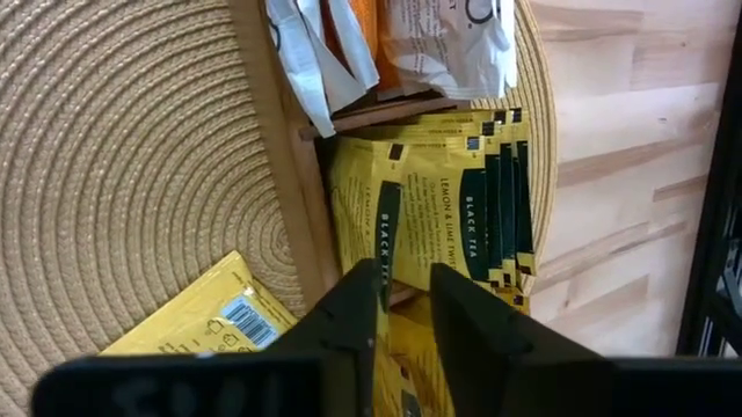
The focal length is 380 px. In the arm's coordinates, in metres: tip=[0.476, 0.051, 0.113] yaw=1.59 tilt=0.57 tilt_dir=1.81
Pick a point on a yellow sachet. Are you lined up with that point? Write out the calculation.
Yellow sachet: at (225, 316)
Going straight down, the gripper lands at: (342, 241)
Error right in the image ≈ -0.038 m
Error up in the image ≈ -0.042 m
Image right, in the arm's axes = (cos(yaw), sin(yaw)) = (cos(1.59), sin(1.59)) = (-0.019, 1.000)
Image up, in the arm's axes = (-sin(yaw), cos(yaw)) = (-1.000, -0.019)
Move = error right × image right + error up × image up = -0.038 × (-0.019, 1.000) + (-0.042) × (-1.000, -0.019) = (0.043, -0.037) m
New position = tip + move = (0.476, 0.051) + (0.043, -0.037) = (0.519, 0.014) m
Distance to move = √(0.043² + (-0.037)²) = 0.057 m
Lined up (within 0.02 m)? 0.057 ≥ 0.02, so no
